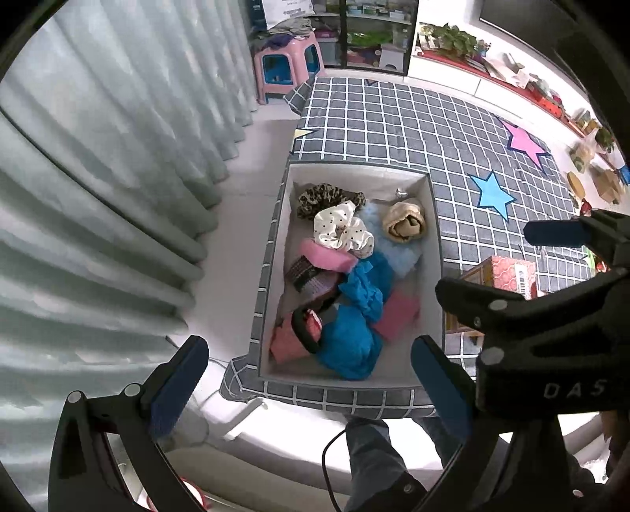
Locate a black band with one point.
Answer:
[303,327]

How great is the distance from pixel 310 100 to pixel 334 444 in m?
1.082

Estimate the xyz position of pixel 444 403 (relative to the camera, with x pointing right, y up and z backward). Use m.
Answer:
(0.052, -0.052, -0.073)

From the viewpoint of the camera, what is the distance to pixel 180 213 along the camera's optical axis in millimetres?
801

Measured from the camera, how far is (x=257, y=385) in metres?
0.320

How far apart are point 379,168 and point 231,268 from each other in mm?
783

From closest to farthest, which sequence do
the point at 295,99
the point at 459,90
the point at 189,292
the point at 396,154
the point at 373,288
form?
the point at 373,288 → the point at 396,154 → the point at 295,99 → the point at 189,292 → the point at 459,90

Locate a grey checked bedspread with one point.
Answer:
(393, 126)

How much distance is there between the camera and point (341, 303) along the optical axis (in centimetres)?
31.0

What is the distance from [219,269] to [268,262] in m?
0.752

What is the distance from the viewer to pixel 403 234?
31.3cm

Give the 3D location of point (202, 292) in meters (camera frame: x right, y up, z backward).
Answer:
(-0.443, -0.097, -0.938)

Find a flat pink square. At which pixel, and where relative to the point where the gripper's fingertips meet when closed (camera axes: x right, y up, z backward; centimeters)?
(398, 315), offset (12.2, -2.9, -18.2)

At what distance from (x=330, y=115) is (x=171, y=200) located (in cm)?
59.8

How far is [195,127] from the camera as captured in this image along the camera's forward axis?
2.480 feet

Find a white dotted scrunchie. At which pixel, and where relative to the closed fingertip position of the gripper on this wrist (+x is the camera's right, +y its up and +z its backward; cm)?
[342,230], offset (4.3, 8.3, -17.6)

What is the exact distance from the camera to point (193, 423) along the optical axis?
30.83 inches

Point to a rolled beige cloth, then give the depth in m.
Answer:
(405,224), 0.303 m

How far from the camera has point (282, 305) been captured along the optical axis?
0.327 m

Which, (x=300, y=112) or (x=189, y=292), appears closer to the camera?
(x=300, y=112)

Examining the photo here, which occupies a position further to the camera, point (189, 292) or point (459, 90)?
point (459, 90)

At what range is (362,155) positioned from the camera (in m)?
0.423
